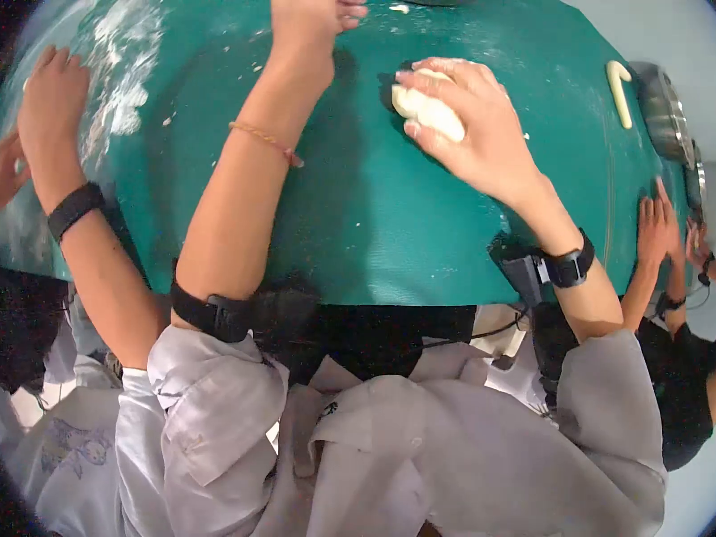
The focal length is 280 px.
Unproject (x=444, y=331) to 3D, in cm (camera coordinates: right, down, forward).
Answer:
(13.1, 9.7, 39.8)

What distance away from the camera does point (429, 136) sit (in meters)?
0.196

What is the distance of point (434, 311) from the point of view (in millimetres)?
397

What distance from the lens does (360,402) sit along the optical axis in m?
0.251

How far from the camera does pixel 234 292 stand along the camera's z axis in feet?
0.601

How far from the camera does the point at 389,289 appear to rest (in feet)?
0.853

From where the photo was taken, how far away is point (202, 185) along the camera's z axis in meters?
0.161

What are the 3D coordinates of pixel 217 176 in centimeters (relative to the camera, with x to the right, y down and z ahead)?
(-9.3, -5.9, 15.7)

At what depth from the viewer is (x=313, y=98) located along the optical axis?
6.78 inches

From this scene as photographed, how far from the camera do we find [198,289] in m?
0.163

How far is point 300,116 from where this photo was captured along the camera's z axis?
0.563ft
